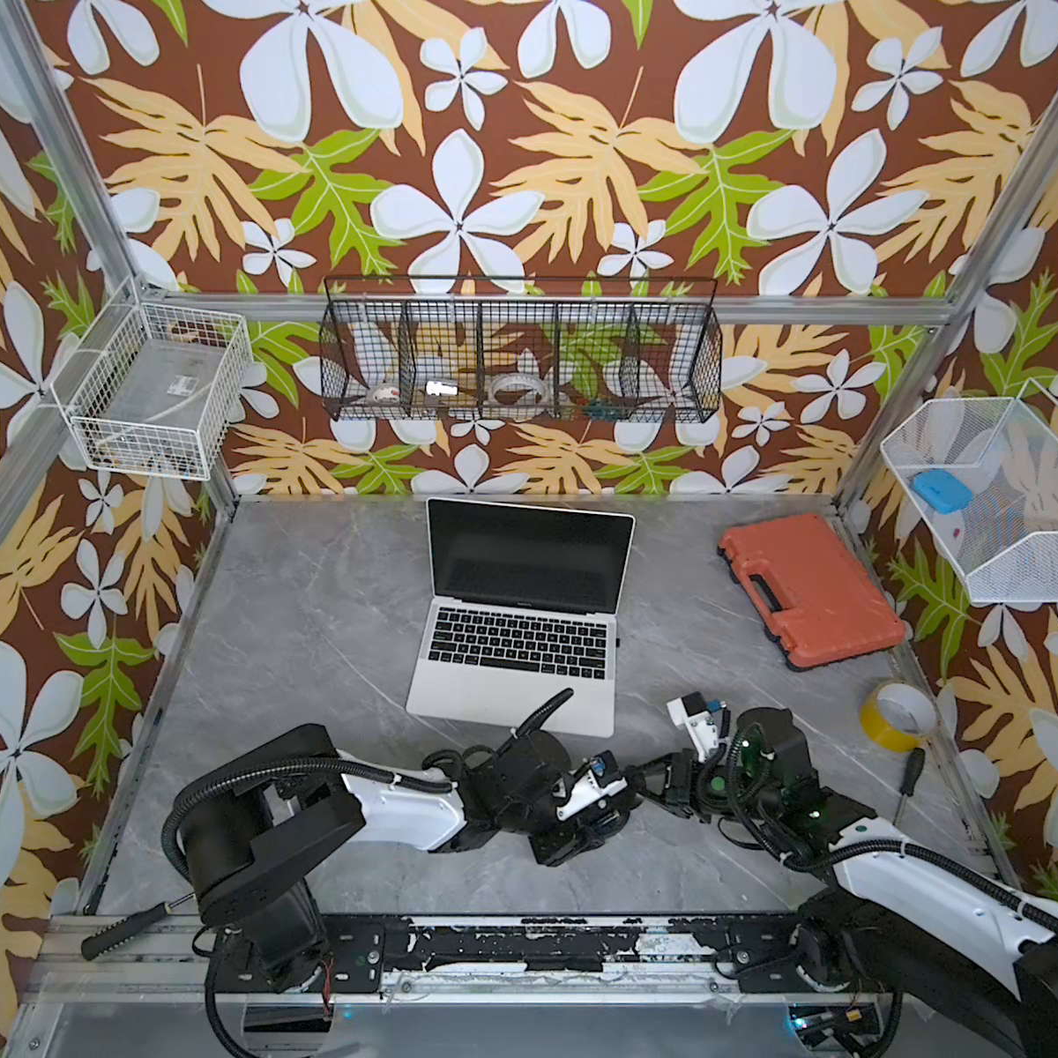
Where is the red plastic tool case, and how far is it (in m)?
(812, 597), 1.023 m
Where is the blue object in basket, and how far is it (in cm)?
(942, 490), 87.1 cm
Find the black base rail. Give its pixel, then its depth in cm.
(446, 955), 76.4 cm
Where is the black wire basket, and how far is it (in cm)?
(408, 348), 98.3 cm
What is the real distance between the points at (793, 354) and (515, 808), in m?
0.811
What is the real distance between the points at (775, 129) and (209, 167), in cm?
70.0
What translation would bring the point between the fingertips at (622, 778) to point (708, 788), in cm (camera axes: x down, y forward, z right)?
-1.8, -8.9, 8.0
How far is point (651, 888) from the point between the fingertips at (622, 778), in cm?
14.2
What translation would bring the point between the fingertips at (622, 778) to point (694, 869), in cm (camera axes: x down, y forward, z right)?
12.0, 1.0, 9.4
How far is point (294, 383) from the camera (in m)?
1.066
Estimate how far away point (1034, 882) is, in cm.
82.1
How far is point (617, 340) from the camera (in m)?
0.973
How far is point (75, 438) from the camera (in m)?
0.772
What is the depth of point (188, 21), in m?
0.698
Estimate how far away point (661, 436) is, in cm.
115.3
